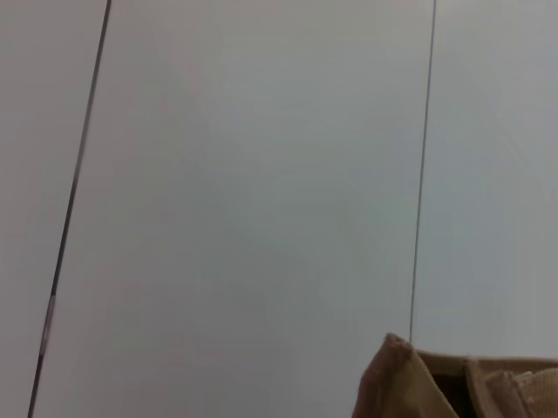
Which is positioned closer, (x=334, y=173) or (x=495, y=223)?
(x=334, y=173)

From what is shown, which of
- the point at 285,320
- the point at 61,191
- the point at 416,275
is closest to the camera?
the point at 61,191

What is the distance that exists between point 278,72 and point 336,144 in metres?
0.096

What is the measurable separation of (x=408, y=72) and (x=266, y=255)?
11.49 inches

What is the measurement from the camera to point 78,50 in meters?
0.437

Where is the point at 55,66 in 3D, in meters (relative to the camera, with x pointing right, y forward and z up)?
(-0.173, 0.426, 0.115)

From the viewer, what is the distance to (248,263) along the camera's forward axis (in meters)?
0.491

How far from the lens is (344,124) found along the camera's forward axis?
1.859ft

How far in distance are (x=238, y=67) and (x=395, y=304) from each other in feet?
0.995

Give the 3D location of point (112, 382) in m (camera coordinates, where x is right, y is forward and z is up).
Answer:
(-0.127, 0.424, -0.136)

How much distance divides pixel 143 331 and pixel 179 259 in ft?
0.215

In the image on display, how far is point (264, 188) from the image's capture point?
507 millimetres

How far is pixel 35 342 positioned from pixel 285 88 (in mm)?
318

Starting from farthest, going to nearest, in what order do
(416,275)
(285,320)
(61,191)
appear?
(416,275) > (285,320) > (61,191)

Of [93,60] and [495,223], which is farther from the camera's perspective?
[495,223]

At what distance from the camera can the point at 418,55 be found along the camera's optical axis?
2.101 feet

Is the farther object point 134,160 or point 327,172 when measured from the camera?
point 327,172

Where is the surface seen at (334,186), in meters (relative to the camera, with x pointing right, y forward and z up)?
(0.064, 0.552, 0.026)

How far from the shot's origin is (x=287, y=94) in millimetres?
529

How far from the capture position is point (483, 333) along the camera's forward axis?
0.667m

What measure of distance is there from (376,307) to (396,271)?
1.96 inches

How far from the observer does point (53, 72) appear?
0.425 m

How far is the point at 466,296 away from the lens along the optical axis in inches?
25.75
